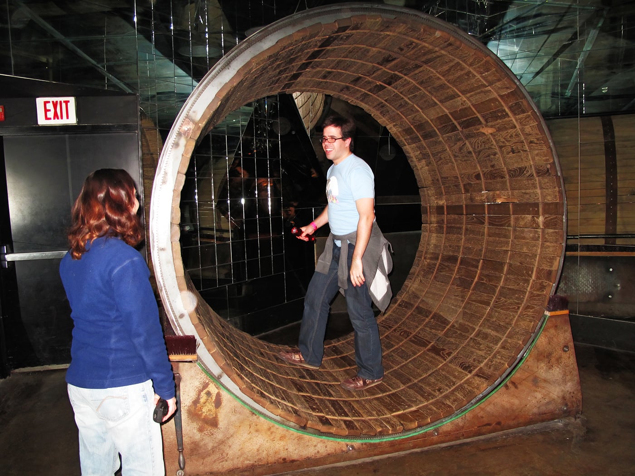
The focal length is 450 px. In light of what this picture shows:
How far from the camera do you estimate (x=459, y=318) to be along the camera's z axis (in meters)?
3.91

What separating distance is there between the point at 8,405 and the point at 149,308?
9.36 ft

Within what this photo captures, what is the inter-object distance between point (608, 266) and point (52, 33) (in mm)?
6337

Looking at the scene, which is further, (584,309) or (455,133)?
(584,309)

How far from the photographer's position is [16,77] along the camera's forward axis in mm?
3871

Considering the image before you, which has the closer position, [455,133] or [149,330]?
[149,330]

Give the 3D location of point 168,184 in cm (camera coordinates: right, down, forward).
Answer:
(-74, -26, 219)

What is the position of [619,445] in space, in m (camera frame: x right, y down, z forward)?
(2.01, 1.38, 2.97)

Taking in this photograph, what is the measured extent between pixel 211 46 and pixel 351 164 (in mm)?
2458

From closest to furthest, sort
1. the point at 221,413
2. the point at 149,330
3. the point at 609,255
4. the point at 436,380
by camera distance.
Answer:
the point at 149,330 < the point at 221,413 < the point at 436,380 < the point at 609,255

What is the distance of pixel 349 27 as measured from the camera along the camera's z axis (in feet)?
8.66

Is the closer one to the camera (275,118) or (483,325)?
(483,325)

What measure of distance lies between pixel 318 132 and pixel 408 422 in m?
3.88

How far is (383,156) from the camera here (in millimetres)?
6230

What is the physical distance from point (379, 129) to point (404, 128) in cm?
192

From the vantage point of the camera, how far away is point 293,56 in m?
2.88

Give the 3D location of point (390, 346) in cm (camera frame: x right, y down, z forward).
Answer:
(67, 98, 405)

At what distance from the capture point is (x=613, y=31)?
4906mm

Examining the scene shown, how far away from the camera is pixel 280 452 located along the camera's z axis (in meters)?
2.63

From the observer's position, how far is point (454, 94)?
11.3 feet

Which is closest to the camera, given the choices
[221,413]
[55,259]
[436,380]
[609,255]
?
[221,413]

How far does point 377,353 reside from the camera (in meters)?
3.25

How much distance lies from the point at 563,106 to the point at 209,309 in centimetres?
468
